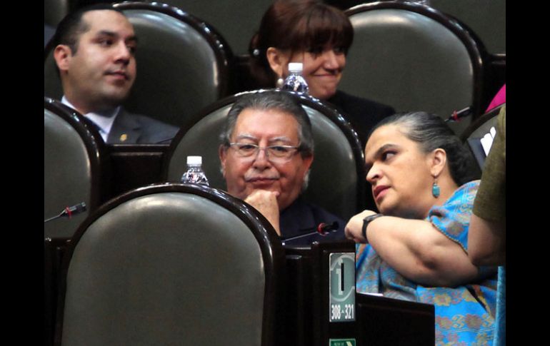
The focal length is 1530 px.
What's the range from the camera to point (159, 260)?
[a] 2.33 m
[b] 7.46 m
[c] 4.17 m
a
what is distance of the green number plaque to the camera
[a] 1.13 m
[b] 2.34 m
b
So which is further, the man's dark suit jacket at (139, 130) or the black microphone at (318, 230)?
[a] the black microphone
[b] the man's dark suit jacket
b
